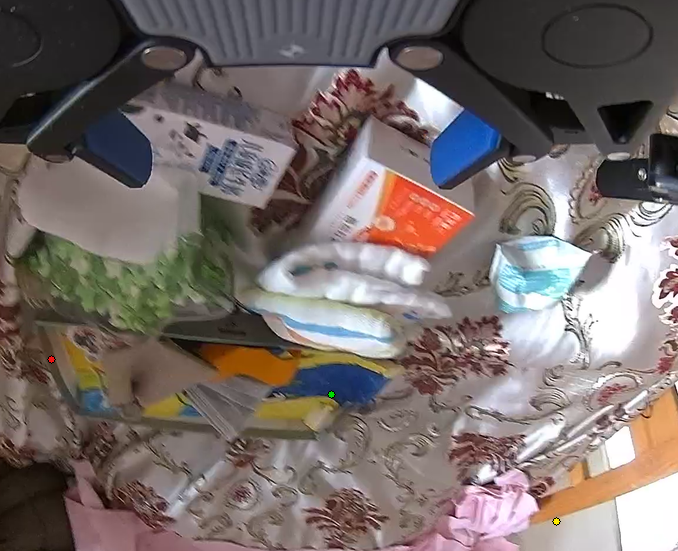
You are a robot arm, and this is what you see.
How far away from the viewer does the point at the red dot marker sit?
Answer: 37.6 cm.
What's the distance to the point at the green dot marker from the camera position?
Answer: 54.0 cm.
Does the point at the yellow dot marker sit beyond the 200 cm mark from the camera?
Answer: No.
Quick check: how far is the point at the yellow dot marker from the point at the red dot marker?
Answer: 147.6 cm.
